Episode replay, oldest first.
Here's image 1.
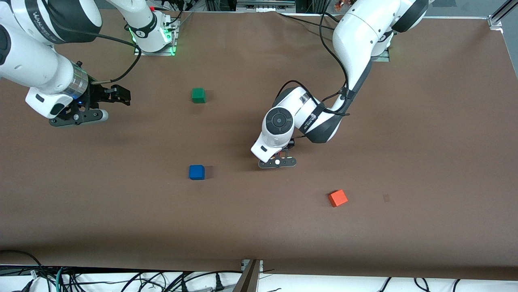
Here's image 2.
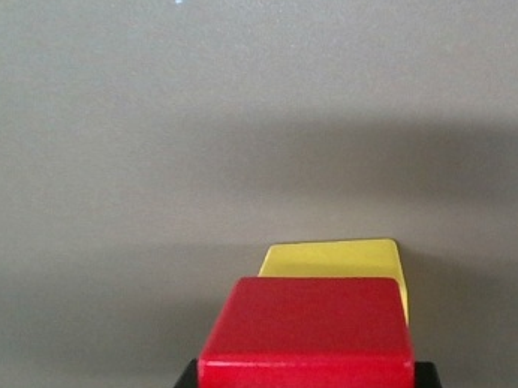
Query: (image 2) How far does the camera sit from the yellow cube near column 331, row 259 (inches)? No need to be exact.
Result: 8
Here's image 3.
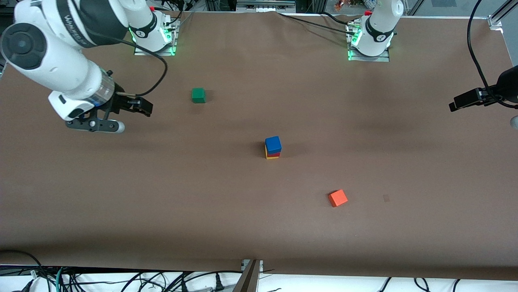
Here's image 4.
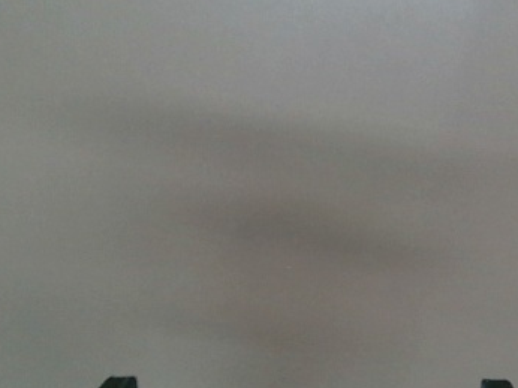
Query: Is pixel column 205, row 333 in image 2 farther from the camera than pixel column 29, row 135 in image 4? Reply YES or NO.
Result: NO
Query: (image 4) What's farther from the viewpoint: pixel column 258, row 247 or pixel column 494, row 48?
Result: pixel column 258, row 247
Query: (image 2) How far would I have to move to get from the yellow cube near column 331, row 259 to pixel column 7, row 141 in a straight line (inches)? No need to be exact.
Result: 5
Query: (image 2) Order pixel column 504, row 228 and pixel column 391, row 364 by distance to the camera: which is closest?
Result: pixel column 391, row 364
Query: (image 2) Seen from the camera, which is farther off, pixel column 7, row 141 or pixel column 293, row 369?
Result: pixel column 7, row 141
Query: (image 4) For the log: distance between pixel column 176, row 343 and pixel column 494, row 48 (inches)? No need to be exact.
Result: 18
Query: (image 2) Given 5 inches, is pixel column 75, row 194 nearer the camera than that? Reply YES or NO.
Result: NO
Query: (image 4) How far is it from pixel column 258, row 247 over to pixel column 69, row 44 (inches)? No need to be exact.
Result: 11
